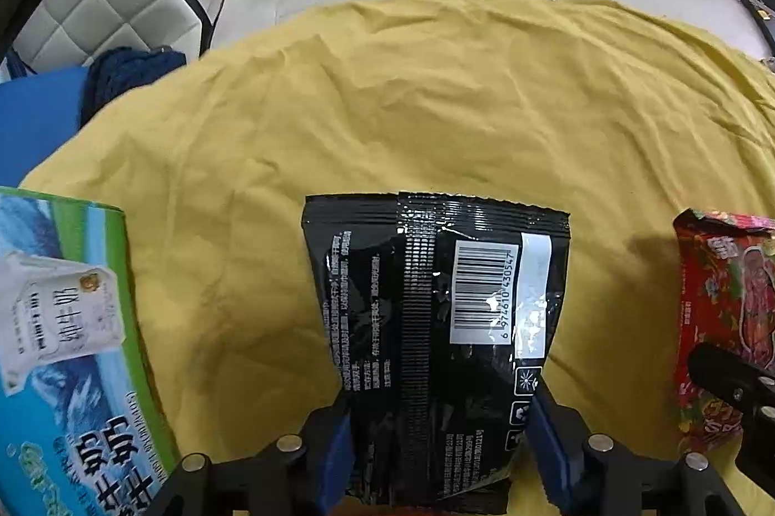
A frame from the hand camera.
If the red packet at (719, 282) gets towed away from the middle of the image, which side goes first, right or left?
Options: left | right
right
If this photo were turned upside down, would the red packet at (719, 282) show up to the left or right of the black packet at (441, 294)?
Options: right | left
left
